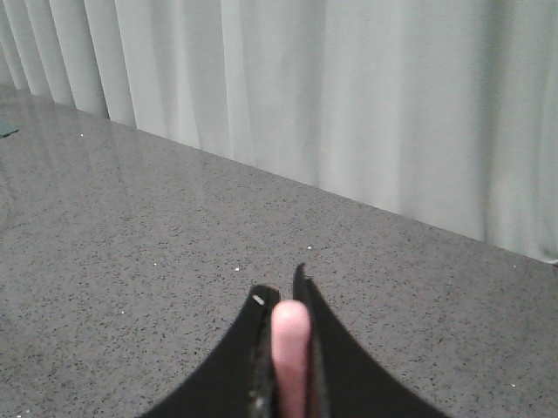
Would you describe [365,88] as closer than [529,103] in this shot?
No

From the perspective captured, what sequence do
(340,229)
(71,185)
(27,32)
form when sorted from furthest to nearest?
(27,32)
(71,185)
(340,229)

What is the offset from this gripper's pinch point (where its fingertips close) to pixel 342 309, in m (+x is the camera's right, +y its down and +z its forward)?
(0.065, 0.083, 0.329)

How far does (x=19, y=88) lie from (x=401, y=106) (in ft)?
3.739

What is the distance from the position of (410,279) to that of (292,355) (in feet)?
1.404

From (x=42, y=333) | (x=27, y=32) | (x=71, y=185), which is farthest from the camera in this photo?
(x=27, y=32)

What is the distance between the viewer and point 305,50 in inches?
23.62

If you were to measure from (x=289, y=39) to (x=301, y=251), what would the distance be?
11.62 inches

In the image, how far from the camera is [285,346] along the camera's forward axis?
3.40 inches

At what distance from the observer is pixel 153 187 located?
0.696 m

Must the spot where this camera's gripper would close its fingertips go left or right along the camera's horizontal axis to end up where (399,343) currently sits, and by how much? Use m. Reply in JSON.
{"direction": "right", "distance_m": 0.113}

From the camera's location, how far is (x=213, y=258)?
527mm

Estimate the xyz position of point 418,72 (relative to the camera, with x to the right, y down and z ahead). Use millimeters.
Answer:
(166, -148, 507)

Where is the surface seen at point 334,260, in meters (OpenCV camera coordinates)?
(0.070, 0.075, 0.517)

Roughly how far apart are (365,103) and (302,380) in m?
0.540

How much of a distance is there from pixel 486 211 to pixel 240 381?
0.539 metres

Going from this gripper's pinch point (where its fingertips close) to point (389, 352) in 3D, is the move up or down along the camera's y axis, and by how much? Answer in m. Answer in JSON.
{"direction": "down", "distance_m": 0.109}

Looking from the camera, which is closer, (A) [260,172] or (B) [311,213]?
(B) [311,213]

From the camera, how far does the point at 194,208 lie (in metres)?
0.634

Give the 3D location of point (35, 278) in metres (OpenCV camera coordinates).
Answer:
(-0.279, 0.092, 0.502)

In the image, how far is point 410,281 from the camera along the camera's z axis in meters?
0.482

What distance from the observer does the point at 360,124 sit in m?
0.601

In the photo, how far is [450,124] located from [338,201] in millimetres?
197

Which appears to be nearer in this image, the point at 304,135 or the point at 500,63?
the point at 500,63

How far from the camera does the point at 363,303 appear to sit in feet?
1.486

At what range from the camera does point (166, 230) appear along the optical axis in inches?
22.99

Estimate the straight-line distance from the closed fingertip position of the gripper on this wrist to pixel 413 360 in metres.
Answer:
0.318
